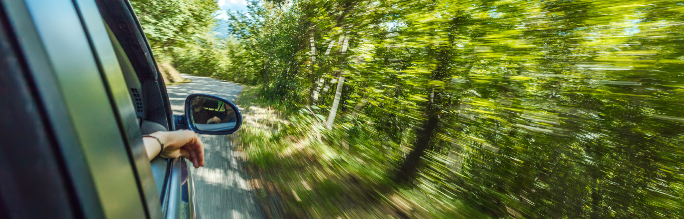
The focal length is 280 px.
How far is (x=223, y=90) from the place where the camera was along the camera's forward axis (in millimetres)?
15086

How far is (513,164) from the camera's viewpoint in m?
3.15

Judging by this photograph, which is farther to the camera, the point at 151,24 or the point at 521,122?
the point at 151,24

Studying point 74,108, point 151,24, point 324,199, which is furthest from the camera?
point 151,24

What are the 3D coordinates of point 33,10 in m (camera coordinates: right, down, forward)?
(-0.48, -0.15, 0.43)

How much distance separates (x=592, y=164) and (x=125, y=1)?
3.90 metres

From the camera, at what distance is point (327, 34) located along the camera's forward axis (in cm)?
655

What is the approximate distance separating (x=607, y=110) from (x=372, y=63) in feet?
11.0

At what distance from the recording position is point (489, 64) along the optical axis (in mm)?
3260

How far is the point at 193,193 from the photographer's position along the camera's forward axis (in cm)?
173

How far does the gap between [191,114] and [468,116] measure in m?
3.10

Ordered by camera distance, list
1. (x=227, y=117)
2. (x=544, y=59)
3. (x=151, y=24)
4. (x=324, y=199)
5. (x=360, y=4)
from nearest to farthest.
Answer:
(x=227, y=117) → (x=544, y=59) → (x=324, y=199) → (x=360, y=4) → (x=151, y=24)

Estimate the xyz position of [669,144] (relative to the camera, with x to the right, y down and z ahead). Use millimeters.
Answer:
(2636, 281, 2248)

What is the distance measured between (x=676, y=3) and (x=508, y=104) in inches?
55.6

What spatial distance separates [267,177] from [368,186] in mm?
1443

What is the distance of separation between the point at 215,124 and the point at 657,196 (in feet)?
12.0

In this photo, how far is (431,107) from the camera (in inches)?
161

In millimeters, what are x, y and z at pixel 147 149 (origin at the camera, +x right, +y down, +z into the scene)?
(-796, 162, 1144)

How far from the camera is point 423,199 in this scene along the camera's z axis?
3.46m

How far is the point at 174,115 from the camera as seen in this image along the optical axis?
2.21m

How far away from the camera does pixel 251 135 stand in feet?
19.6

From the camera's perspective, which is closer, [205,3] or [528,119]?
[528,119]

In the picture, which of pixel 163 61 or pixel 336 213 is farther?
pixel 163 61
